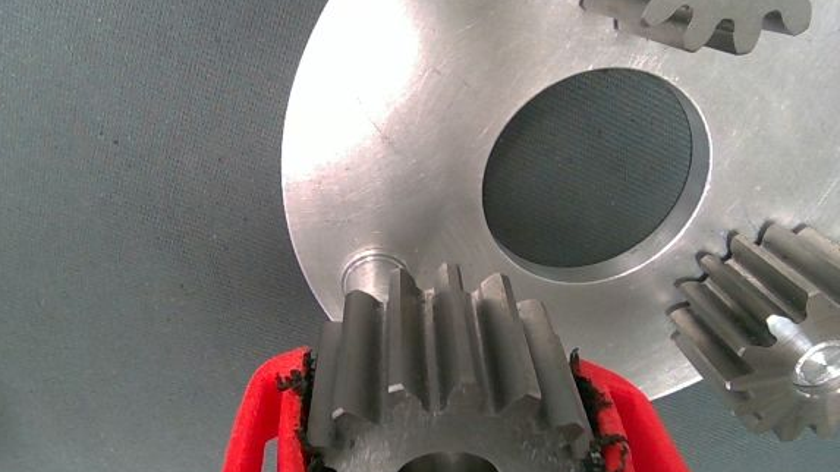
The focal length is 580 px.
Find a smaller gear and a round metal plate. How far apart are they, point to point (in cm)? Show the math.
Smaller gear: pixel (757, 323), depth: about 11.9 cm
Round metal plate: pixel (453, 22), depth: about 10.7 cm
Difference across the image: about 8.7 cm
Depth difference = 11.9 - 10.7 = 1.2 cm
Straight-line distance = sqrt(difference across the image^2 + depth difference^2) = sqrt(8.7^2 + 1.2^2) = 8.8 cm
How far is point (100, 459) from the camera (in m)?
0.168
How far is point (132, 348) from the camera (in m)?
0.150
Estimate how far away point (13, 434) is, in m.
0.163
